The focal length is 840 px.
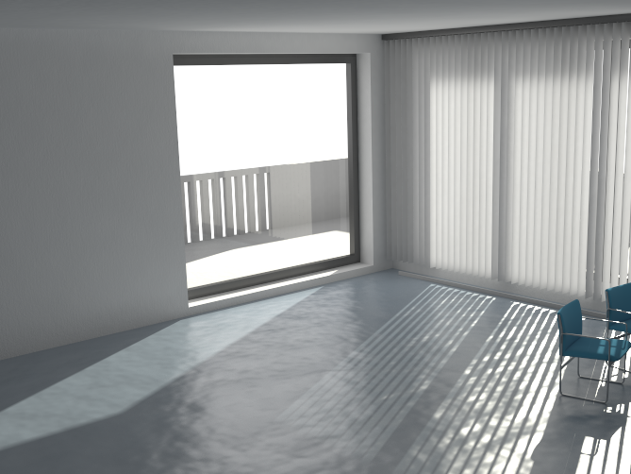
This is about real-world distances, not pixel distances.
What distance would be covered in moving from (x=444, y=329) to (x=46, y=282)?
4172mm

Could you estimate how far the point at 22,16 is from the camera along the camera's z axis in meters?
6.72

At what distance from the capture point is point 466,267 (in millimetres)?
10580

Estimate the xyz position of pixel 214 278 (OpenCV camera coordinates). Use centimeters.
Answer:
(-124, 51, 1028)

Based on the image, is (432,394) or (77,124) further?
(77,124)

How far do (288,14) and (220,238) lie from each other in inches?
143

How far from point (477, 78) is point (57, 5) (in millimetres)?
5670

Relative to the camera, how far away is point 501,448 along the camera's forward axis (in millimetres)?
5993

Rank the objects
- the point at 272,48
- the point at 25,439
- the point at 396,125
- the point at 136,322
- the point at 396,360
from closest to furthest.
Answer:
the point at 25,439 < the point at 396,360 < the point at 136,322 < the point at 272,48 < the point at 396,125

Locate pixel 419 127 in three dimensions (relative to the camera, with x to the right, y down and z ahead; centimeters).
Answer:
(134, -141, 1087)

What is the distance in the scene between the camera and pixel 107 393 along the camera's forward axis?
7321mm

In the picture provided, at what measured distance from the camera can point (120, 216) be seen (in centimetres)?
898

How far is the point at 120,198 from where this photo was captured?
29.4 feet

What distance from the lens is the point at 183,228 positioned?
951cm

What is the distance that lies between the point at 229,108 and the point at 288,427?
15.8ft

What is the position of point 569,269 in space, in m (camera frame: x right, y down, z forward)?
(2.91, 0.37, 9.58)

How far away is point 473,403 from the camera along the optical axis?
269 inches

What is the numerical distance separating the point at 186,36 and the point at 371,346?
12.9ft

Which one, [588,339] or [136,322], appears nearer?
[588,339]

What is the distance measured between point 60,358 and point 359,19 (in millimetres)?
4459

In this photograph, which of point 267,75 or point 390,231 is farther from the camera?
point 390,231

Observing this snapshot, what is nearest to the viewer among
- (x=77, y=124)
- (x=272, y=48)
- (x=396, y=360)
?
(x=396, y=360)

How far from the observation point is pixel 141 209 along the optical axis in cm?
914
